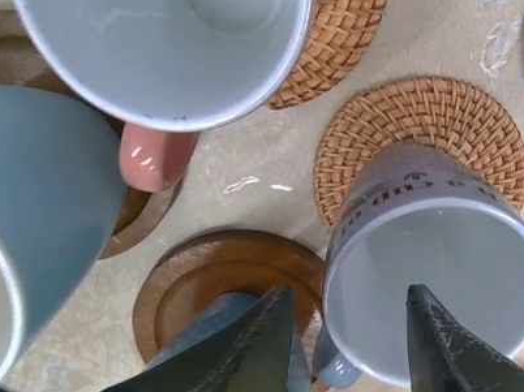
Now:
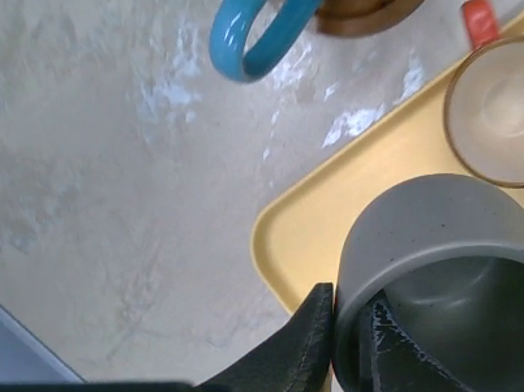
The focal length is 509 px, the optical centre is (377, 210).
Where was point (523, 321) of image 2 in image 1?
moved
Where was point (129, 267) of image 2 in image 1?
out of view
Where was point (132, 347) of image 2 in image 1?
out of view
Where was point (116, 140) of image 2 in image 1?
out of view
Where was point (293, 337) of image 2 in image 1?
on the gripper
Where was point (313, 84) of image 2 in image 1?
out of view
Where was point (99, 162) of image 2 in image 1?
out of view
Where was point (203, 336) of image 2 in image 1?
out of view
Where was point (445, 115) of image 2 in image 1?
out of view
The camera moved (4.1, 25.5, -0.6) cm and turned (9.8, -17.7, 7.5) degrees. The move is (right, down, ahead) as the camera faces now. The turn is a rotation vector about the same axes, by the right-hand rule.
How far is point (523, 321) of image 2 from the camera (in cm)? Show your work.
Match in image 1: it moved, so can't triangulate
Depth by eye ≈ 15.0 cm
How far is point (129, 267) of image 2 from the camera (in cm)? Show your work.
Match in image 1: out of view, so can't triangulate
Depth by eye ≈ 34.5 cm
